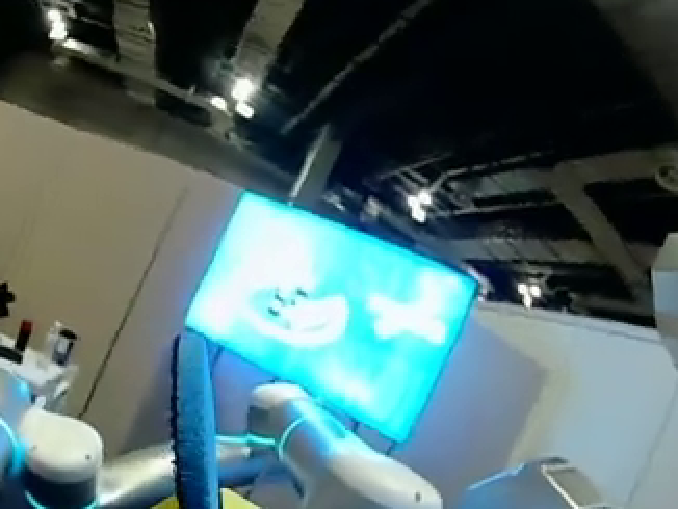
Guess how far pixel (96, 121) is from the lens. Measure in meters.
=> The depth is 5.872 m.
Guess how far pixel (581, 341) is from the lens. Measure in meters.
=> The depth is 2.527 m.
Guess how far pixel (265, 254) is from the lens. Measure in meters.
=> The depth is 1.790 m.
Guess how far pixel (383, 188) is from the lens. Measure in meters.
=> The depth is 6.839 m.
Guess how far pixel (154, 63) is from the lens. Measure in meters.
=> The depth is 5.656 m.
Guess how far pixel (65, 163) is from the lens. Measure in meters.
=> The depth is 2.038 m.
